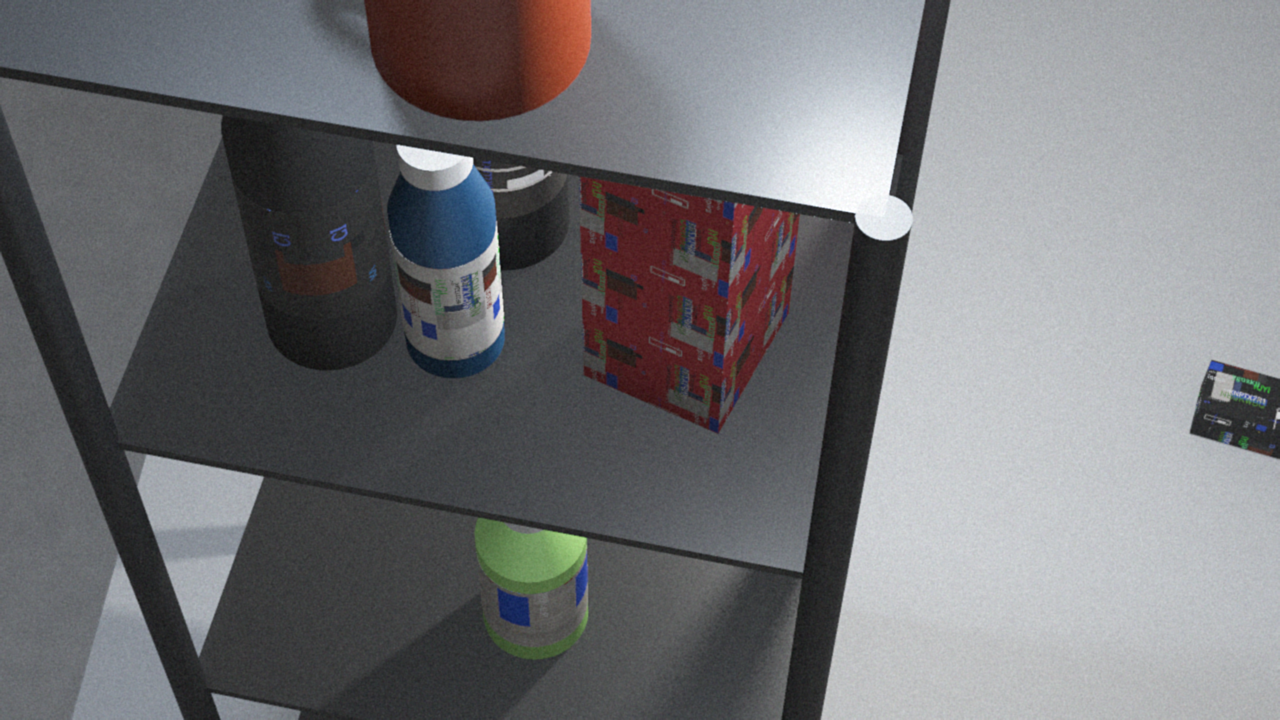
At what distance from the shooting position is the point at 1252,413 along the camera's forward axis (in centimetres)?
153.3

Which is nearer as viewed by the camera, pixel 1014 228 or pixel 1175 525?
pixel 1175 525

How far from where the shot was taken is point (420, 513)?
1.229 metres

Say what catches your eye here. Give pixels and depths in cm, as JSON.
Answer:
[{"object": "bottle", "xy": [531, 587], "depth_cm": 111.1}]

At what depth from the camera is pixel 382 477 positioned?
0.952m

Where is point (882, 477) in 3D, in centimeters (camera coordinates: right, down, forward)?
(17.2, 8.3, 154.3)

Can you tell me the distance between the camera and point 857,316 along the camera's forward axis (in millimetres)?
753

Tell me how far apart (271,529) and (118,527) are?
0.711 ft

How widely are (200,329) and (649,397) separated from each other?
20.9 cm

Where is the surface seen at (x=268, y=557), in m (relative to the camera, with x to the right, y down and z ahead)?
(-0.207, 0.110, 1.213)

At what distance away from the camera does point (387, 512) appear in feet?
4.034

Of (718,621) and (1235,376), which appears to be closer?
(718,621)

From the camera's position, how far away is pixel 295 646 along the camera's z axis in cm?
118.2

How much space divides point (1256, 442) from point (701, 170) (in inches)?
36.39

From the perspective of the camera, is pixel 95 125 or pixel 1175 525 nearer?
pixel 1175 525

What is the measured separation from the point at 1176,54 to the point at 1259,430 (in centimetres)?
38.0

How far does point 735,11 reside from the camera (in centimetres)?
77.1

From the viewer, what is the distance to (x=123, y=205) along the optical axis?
2674 mm
